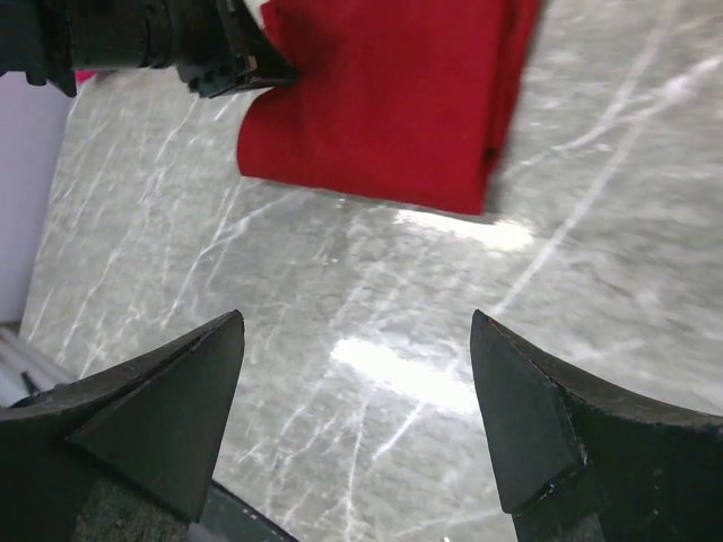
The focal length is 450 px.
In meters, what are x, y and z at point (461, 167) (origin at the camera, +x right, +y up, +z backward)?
(0.067, 0.075, -0.329)

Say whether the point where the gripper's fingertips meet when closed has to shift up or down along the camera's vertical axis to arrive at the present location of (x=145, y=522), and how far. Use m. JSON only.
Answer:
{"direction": "down", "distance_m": 0.031}

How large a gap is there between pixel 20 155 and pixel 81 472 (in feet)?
2.522

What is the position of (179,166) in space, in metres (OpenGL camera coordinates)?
(-0.224, 0.119, -0.516)

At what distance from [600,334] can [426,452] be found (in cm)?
15.9

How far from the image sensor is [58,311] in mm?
618

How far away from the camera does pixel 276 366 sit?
1.405 feet

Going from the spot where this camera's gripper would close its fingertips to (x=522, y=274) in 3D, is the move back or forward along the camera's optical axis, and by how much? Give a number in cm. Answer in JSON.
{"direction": "forward", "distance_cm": 17.8}

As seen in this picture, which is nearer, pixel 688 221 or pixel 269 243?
pixel 688 221

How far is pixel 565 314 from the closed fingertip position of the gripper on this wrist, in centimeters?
21.6

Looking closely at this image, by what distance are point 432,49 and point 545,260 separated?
187 millimetres

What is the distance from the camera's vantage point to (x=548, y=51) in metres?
0.330

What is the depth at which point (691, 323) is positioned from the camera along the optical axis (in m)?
0.277

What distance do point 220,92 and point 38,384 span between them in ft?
1.611

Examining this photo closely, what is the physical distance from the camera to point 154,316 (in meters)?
0.518

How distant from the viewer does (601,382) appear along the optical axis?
89 millimetres

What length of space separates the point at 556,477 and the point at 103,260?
0.628 meters

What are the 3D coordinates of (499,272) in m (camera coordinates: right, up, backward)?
(0.097, -0.003, -0.335)

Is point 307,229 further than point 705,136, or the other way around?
point 307,229

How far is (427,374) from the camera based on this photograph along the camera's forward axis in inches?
14.02

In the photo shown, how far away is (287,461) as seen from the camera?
16.32 inches

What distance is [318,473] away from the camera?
39.7 cm

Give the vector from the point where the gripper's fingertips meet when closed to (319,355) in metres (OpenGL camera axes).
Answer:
(-0.042, -0.060, -0.257)

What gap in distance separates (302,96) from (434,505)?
37.1 cm

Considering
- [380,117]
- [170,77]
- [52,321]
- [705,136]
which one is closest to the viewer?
[705,136]

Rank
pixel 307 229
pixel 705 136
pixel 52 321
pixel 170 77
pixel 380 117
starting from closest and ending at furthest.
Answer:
1. pixel 705 136
2. pixel 380 117
3. pixel 307 229
4. pixel 170 77
5. pixel 52 321

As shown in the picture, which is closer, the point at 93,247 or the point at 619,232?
the point at 619,232
